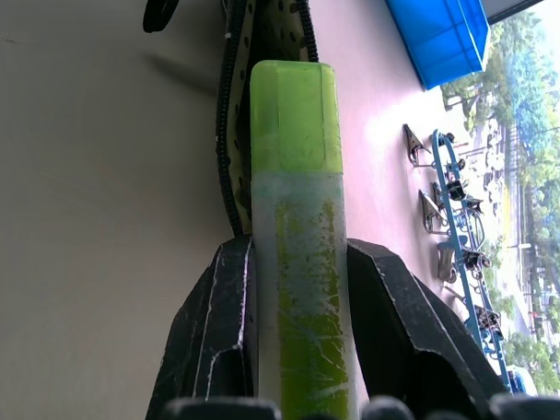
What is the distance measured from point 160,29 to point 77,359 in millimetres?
138

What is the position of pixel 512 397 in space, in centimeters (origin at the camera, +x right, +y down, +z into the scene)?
(3.1, 2.5, 4.8)

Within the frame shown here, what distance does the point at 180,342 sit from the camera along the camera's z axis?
0.061m

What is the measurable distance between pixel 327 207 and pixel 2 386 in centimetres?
9.8

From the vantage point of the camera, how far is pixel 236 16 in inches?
4.49

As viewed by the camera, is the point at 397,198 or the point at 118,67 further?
the point at 397,198

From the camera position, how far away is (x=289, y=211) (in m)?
0.088

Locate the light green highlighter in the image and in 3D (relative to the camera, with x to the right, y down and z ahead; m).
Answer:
(297, 134), at (0.004, -0.019, 0.093)

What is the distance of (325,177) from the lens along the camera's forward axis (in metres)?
0.090

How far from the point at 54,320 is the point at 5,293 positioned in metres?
0.015

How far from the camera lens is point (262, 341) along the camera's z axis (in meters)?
0.085

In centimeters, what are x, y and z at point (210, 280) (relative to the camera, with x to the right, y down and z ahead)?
(-1.4, 1.4, 7.4)

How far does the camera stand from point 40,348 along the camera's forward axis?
0.101m

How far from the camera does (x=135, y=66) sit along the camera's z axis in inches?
5.86

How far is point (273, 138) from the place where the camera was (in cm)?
9.3

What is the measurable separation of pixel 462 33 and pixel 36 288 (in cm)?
54.6

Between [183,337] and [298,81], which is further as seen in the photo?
[298,81]

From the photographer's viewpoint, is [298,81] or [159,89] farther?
[159,89]
